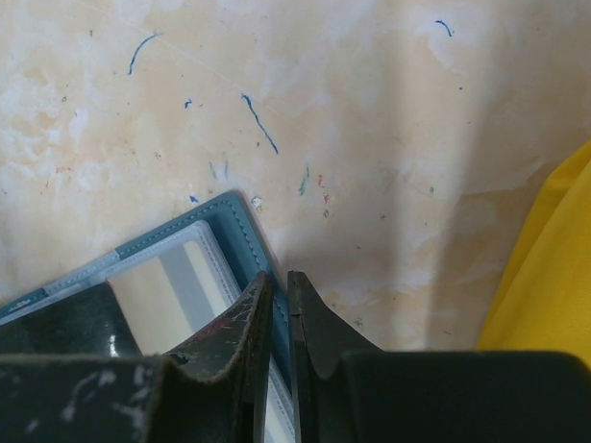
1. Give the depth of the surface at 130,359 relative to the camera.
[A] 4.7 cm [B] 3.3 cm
B
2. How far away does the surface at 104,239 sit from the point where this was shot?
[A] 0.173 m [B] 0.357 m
A
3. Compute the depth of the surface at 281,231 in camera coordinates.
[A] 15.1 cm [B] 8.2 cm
A
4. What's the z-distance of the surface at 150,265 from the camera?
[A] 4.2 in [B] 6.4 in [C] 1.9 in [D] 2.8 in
B
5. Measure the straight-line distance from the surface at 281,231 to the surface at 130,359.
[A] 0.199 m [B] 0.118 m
B
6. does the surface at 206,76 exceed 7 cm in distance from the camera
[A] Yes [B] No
A
